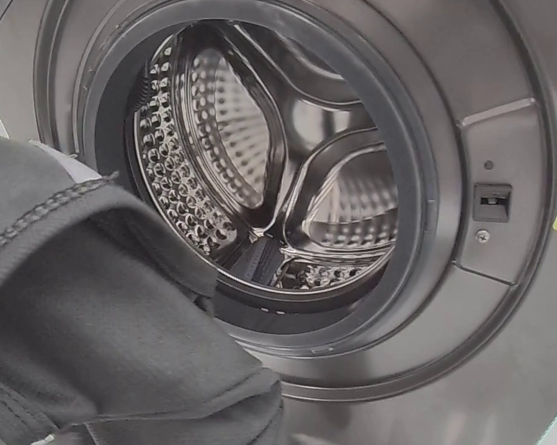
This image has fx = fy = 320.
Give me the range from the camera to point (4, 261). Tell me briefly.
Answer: 0.051 m or so.
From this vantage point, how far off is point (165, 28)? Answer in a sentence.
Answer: I'd say 0.199 m.
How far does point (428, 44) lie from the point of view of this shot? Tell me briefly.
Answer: About 0.160 m from the camera.
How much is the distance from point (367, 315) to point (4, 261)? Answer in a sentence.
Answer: That's roughly 0.246 m.
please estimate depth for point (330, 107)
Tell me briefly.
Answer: About 0.463 m.
